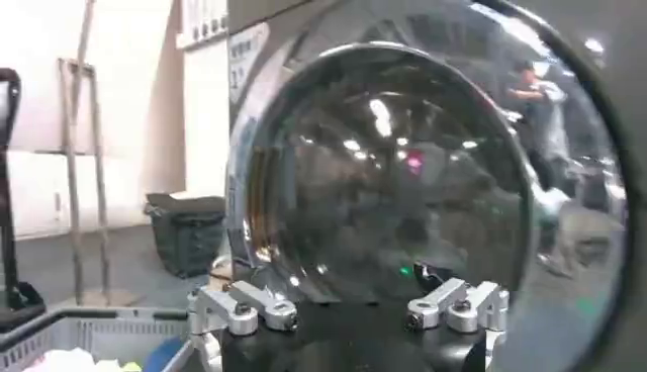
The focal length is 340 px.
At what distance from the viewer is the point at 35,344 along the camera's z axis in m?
0.763

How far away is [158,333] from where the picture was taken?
0.833m

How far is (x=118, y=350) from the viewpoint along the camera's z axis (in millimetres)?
834

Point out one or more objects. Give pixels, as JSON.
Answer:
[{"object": "dryer door", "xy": [388, 172]}]

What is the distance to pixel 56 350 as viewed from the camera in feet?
2.655
